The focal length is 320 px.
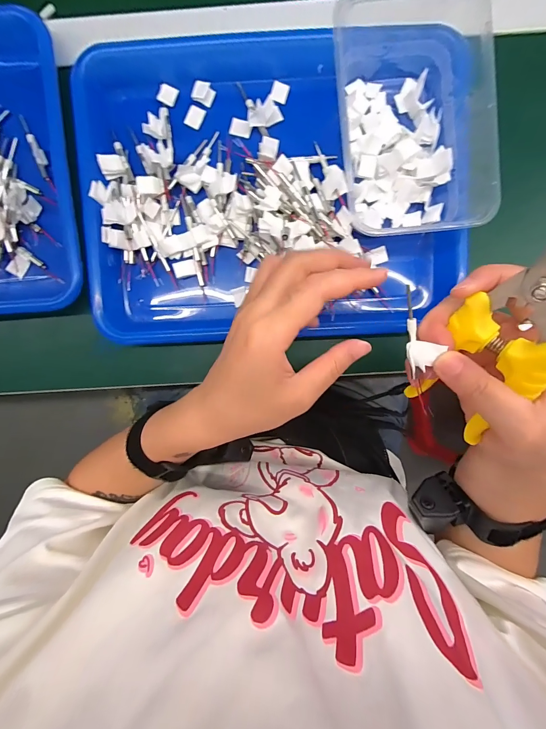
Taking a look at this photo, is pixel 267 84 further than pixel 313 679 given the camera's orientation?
Yes

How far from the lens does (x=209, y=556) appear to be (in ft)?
0.678

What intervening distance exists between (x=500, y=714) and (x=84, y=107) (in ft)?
1.608

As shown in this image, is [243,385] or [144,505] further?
[144,505]

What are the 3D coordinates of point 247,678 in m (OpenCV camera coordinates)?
(-0.012, 0.148, 0.150)

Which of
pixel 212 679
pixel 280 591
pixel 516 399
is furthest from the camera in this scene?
pixel 280 591

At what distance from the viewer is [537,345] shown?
156mm

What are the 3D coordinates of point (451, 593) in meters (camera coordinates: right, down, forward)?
(0.122, 0.156, 0.217)

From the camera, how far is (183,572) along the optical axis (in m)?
0.198

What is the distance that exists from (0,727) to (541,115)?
24.94 inches

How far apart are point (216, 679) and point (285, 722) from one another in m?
0.035

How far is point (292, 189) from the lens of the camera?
0.875 ft

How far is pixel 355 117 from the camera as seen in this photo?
277 mm

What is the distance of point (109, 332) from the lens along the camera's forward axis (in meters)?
0.286

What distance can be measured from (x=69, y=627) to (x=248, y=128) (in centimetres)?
38.0

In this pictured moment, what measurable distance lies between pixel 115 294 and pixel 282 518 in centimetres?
24.6

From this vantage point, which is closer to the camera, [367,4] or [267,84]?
[367,4]

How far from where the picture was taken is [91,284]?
0.284 metres

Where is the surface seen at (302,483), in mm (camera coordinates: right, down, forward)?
(26, 104, 276)

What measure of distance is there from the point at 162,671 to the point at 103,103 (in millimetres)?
407

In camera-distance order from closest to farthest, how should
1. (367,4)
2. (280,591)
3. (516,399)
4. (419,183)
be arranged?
(516,399), (280,591), (367,4), (419,183)

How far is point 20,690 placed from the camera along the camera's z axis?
0.145 metres

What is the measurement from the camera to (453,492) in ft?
0.911
